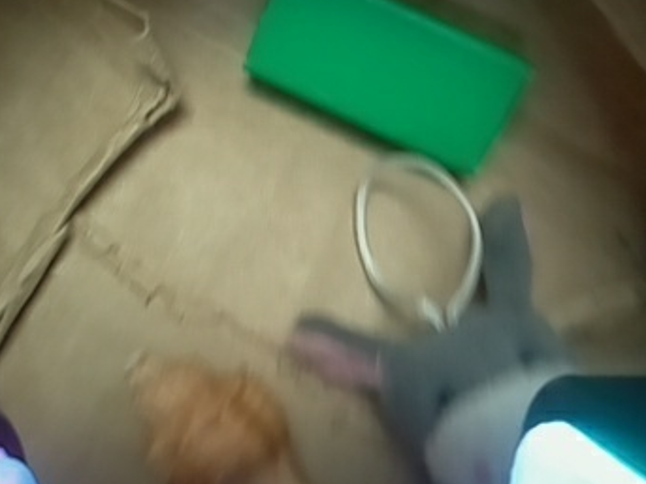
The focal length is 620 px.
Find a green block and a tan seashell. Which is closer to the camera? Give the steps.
Green block: pixel (388, 63), depth ≈ 14.0 cm
Tan seashell: pixel (221, 451), depth ≈ 11.9 cm
Comparison: 11.9 < 14.0
Answer: tan seashell
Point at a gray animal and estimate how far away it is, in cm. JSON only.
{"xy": [473, 373], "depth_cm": 11.5}
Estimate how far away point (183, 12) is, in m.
0.158
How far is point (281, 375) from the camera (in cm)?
14.7
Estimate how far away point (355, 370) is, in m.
0.133
